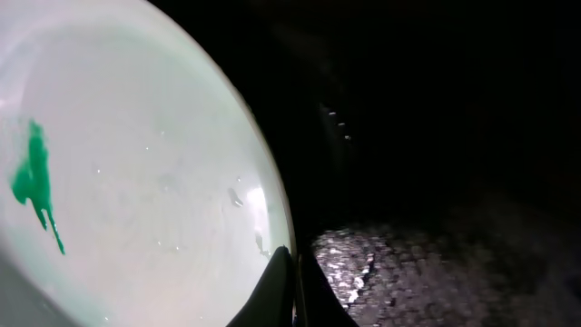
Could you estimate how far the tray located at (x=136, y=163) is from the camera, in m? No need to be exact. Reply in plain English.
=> From where the picture was taken, the tray located at (x=136, y=163) is about 0.12 metres away.
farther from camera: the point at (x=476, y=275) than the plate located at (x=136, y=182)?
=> no
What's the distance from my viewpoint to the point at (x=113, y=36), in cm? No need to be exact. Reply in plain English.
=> The point at (x=113, y=36) lies at roughly 11 centimetres from the camera.
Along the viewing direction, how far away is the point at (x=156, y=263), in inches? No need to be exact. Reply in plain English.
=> The camera sees the point at (x=156, y=263) at a depth of 5 inches.
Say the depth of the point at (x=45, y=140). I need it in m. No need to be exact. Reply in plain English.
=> The point at (x=45, y=140) is at a depth of 0.13 metres.
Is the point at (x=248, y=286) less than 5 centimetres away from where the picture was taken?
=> no
